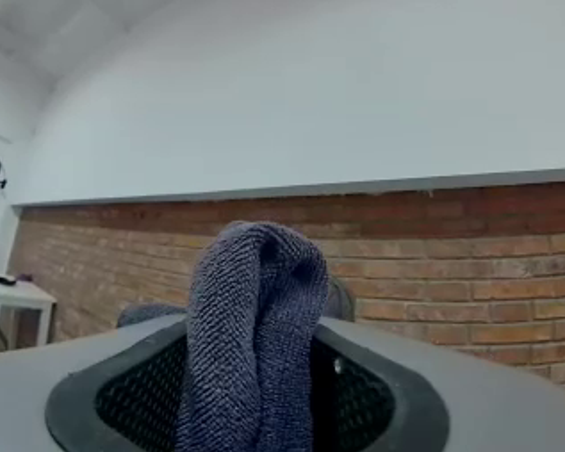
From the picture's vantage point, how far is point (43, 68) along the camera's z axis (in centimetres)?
213.0

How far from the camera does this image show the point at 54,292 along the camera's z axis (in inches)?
56.96

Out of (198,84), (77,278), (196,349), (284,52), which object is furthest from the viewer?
(77,278)

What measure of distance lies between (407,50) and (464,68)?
0.182 meters

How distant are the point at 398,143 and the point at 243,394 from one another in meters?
0.723

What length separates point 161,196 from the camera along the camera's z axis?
103.5 centimetres

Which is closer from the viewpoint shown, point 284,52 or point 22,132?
point 284,52

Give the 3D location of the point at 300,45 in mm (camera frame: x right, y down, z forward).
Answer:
(84, -673, 873)

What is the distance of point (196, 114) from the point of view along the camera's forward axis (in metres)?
1.017

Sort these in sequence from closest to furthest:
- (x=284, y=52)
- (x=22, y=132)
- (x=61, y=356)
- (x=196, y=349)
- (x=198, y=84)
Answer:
1. (x=61, y=356)
2. (x=196, y=349)
3. (x=284, y=52)
4. (x=198, y=84)
5. (x=22, y=132)

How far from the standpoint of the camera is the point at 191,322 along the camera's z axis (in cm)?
9.0

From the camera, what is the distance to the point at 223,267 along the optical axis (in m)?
0.091

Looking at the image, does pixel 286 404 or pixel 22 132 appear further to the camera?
pixel 22 132

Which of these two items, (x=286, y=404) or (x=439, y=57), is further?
(x=439, y=57)

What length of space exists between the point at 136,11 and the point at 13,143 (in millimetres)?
2127

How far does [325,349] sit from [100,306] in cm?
152.1

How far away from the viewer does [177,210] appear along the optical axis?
1141 millimetres

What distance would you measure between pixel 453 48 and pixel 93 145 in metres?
1.866

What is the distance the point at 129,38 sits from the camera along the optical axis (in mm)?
1654

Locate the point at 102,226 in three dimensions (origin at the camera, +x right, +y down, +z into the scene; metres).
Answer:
(-1.043, 0.032, 1.361)

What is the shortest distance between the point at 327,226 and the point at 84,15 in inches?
107.53

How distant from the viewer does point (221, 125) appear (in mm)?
942

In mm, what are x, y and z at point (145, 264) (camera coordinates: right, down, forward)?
(-628, 192, 1147)
